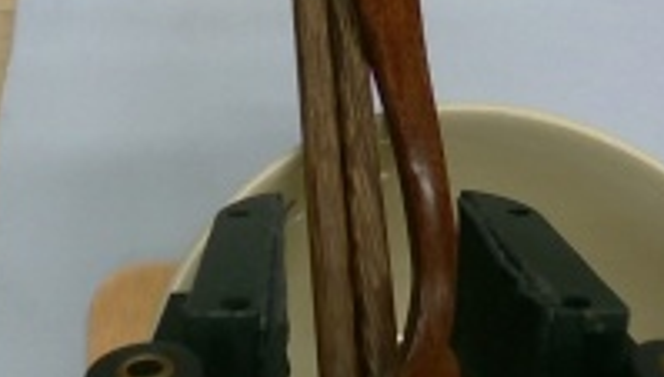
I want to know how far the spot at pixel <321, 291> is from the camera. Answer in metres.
about 0.093 m
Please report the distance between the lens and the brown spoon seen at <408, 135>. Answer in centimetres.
about 13.5 cm
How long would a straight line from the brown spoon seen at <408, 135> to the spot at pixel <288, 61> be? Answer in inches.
about 4.1 in
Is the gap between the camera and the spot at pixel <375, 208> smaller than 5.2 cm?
no
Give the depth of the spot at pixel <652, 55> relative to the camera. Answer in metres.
about 0.249 m
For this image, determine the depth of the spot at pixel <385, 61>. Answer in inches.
about 5.2 in
